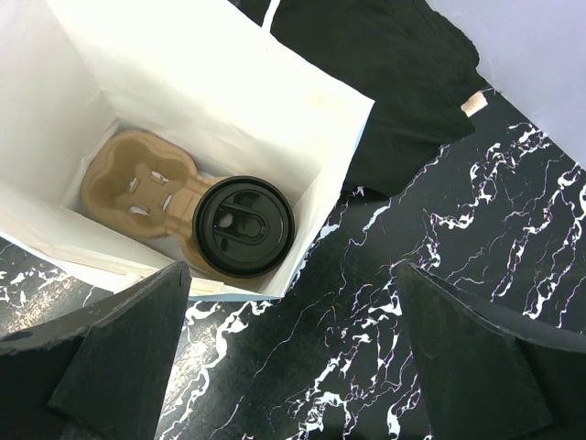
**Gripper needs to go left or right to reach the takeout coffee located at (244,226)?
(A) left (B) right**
A

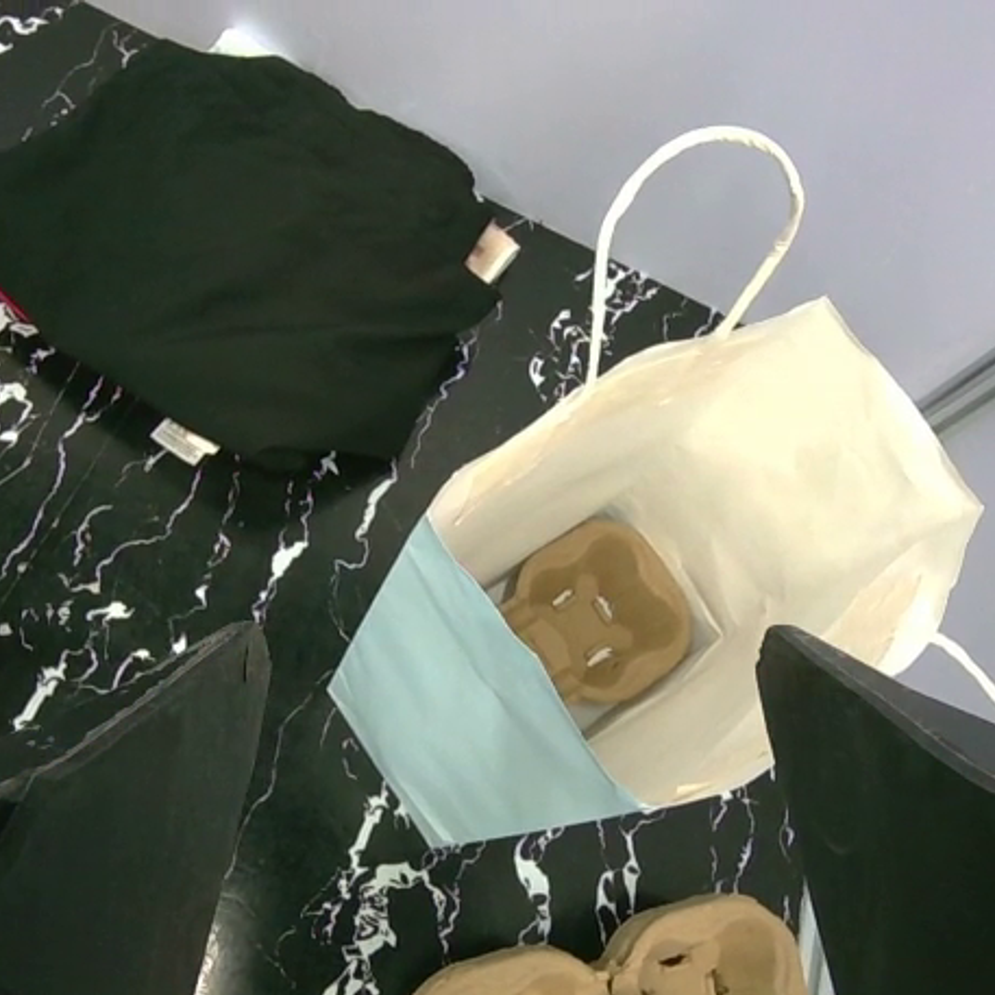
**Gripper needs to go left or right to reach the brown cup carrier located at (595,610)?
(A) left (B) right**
B

